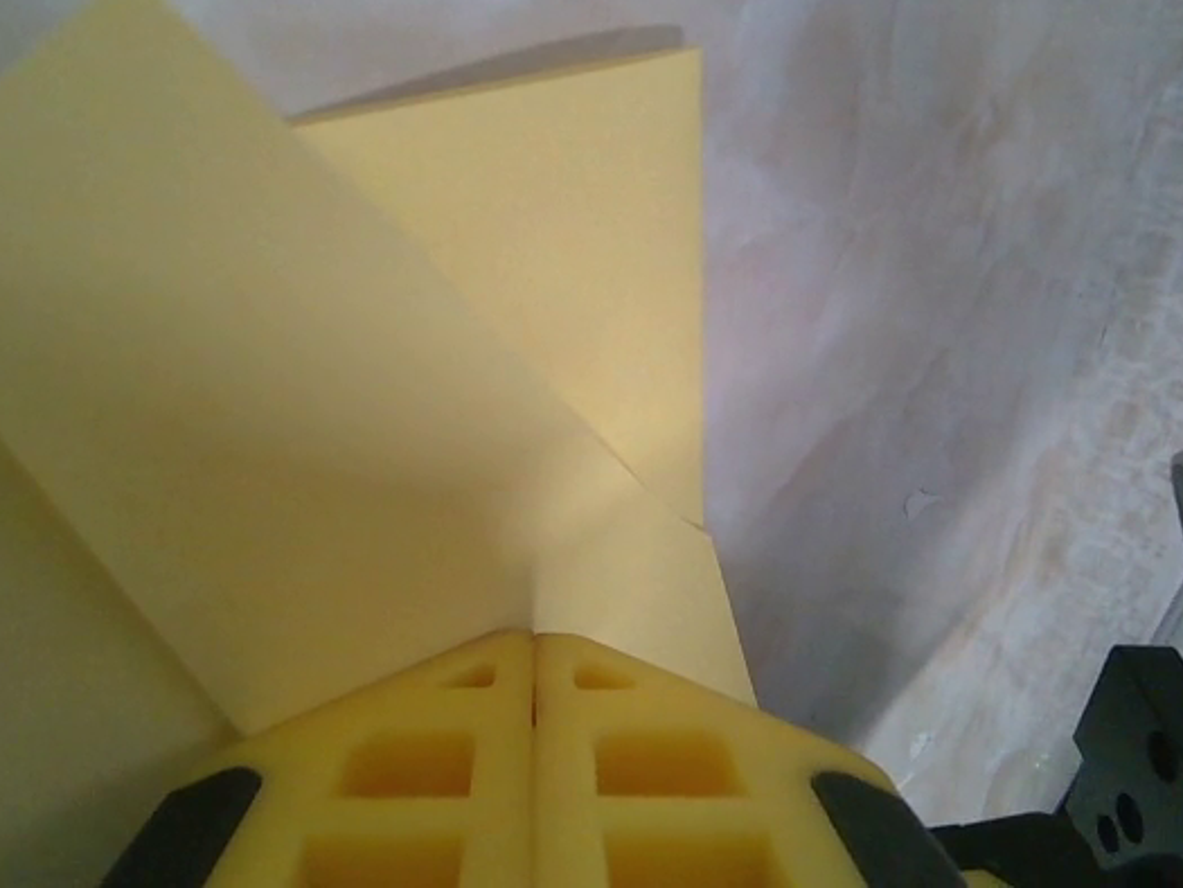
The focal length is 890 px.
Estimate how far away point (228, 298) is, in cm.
6.2
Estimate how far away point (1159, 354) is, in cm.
30.0
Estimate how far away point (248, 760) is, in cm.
6.6
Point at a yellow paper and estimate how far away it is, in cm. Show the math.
Location: (323, 476)
Edges: (124, 590), (450, 286)
Size in pixels = sqrt((450 - 124)**2 + (590 - 286)**2) = 446 px
Real size ~ 3.4 cm
Distance = focal length * real size / size in pixels = 890 * 3.4 / 446 = 6.8 cm
